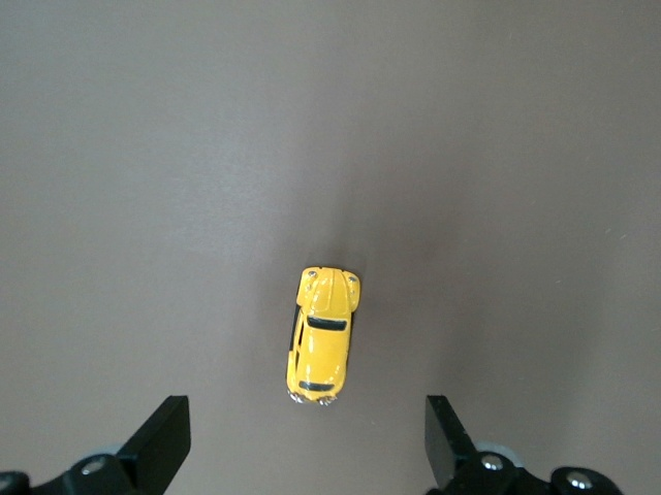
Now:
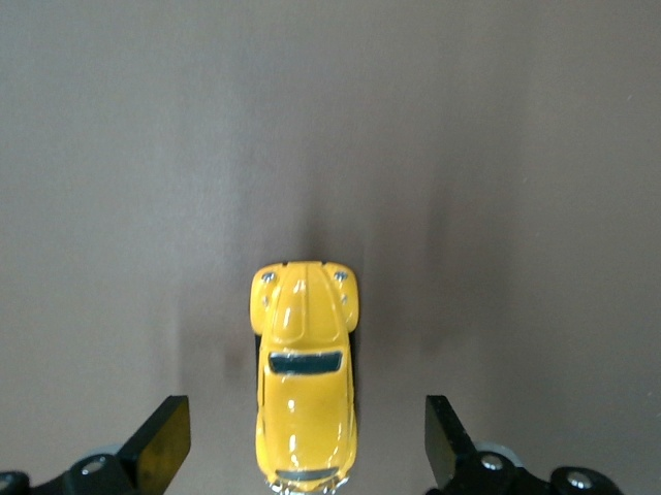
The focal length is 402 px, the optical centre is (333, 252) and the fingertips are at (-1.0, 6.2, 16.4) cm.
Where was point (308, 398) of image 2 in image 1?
[324, 343]
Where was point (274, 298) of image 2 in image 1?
[314, 286]
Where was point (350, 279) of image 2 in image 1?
[357, 282]
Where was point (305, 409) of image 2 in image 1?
[321, 349]
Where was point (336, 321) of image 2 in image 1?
[346, 304]
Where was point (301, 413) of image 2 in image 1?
[318, 351]
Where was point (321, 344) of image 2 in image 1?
[336, 315]
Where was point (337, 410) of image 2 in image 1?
[338, 355]
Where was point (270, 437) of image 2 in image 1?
[299, 363]
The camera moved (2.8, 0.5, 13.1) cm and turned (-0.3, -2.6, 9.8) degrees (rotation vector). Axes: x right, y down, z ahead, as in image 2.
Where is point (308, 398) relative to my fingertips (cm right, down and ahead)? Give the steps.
Match in image 1: (324, 343)
Lens distortion: small
Corrected for the turn = (324, 343) rotated by (0.3, 2.6, -9.8) degrees = (358, 340)
Parallax in y = 340 - 398 = -58 px
Pixels from centre = 340 - 252 = 88 px
Depth = (focal length × move down - pixels from centre × move ahead) / parallax = (402 × 0.5 - 88 × 13.1) / (-58) = (201 - 1152.8) / (-58) = -951.8 / (-58) = 16.4 cm
Right of the camera = (x - centre x) × depth / focal length = (308 - 333) × 16.4 / 402 = -1.0 cm
Down from the camera = (y - centre y) × depth / focal length = (398 - 252) × 16.4 / 402 = 6.0 cm
From the fingertips = (right, down, depth) - fingertips = (-1.0, 6.0, 16.4) - (-1.0, 6.2, 16.4) = (0.0, -0.2, 0.0) cm
Between the fingers? yes
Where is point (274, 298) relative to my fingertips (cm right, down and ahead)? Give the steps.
Match in image 1: (314, 286)
Lens distortion: small
Corrected for the turn = (314, 286) rotated by (0.3, 2.6, -9.8) degrees = (338, 285)
Parallax in x = 338 - 274 = 64 px
Pixels from centre = 338 - 333 = 5 px
Depth = (focal length × move right - pixels from centre × move ahead) / parallax = (402 × 2.8 - 5 × 13.1) / 64 = (1125.6 - 65.5) / 64 = 1060.1 / 64 = 16.6 cm
Right of the camera = (x - centre x) × depth / focal length = (274 - 333) × 16.6 / 402 = -2.4 cm
Down from the camera = (y - centre y) × depth / focal length = (298 - 252) × 16.6 / 402 = 1.9 cm
From the fingertips = (right, down, depth) - fingertips = (-2.4, 1.9, 16.6) - (-1.0, 6.2, 16.4) = (-1.4, -4.3, 0.2) cm
Between the fingers? no
